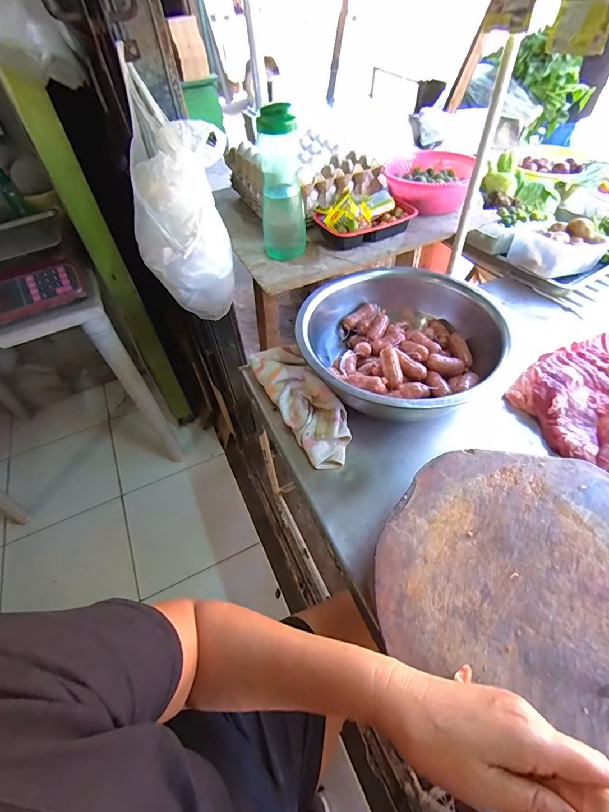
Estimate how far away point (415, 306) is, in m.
0.63
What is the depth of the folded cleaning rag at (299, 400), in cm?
69.3
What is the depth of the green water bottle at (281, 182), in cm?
73.1
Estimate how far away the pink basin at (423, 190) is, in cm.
93.3
